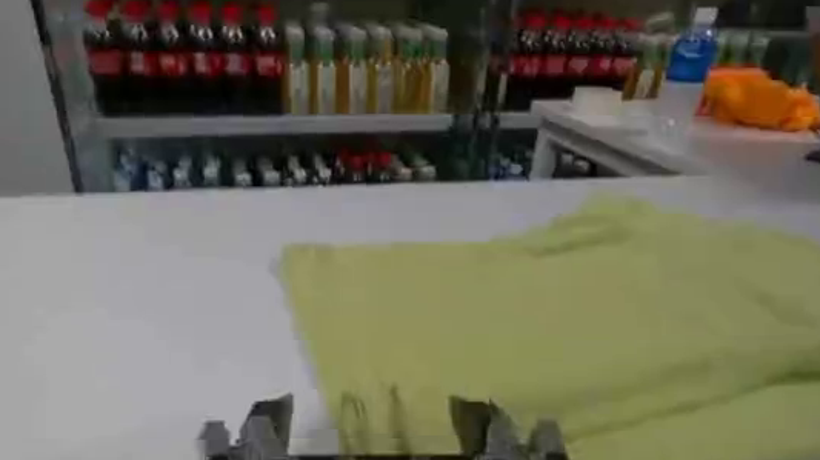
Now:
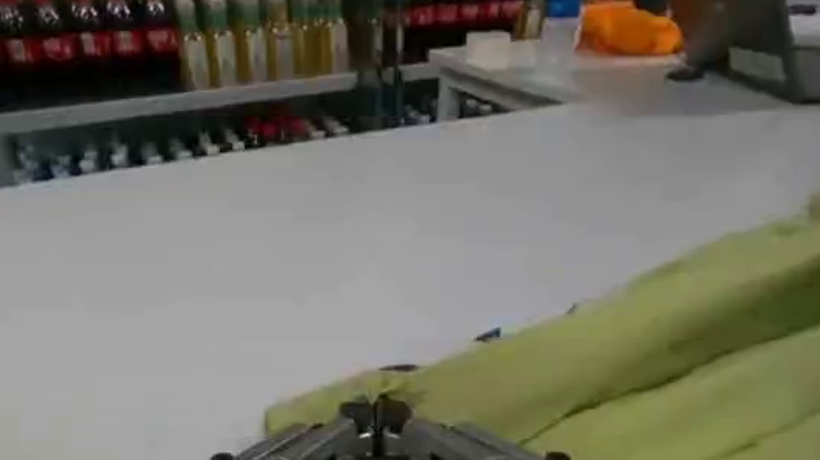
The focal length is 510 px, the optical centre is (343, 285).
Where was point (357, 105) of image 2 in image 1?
[449, 147]
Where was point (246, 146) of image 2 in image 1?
[332, 177]
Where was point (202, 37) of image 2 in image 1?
[306, 66]
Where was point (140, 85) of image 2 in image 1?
[242, 105]
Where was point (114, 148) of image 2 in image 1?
[208, 160]
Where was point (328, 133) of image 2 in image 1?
[415, 171]
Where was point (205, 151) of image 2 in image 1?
[292, 174]
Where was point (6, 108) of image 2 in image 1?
[119, 114]
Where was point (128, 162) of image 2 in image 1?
[218, 177]
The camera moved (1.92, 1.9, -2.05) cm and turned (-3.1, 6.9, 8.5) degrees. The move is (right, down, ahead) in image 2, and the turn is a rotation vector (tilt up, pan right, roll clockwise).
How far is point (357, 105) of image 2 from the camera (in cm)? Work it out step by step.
Match in image 1: (449, 147)
Lens distortion: small
Without the rotation = (449, 147) rotated by (3.1, -6.9, -8.5) degrees = (364, 110)
Disparity in x = 364 - 357 = 7 px, too small to triangulate
Depth by eye ~ 140.0 cm
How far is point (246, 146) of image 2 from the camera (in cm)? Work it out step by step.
Match in image 1: (332, 177)
Lens distortion: small
Without the rotation = (332, 177) rotated by (3.1, -6.9, -8.5) degrees = (251, 154)
Disparity in y = 154 - 146 = 8 px, too small to triangulate
Depth by eye ~ 136.4 cm
